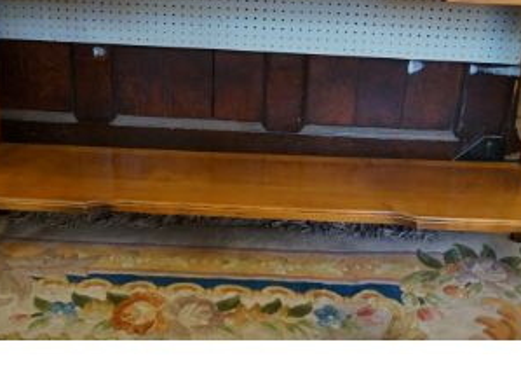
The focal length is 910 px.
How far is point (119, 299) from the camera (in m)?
1.843
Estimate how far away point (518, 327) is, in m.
1.792
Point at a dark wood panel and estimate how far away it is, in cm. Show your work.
Pixel: (250, 89)
Edges: (2, 75), (511, 103)
Size in the image = √((511 - 2)² + (103 - 75)²) = 510 px
Actual size ≈ 120.8 cm
Distance from the camera = focal length × actual size / size in the image = 910 × 120.8 / 510 = 215.5 cm
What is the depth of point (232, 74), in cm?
215.2
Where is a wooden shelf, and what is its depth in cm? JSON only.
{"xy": [260, 185], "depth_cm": 190.3}
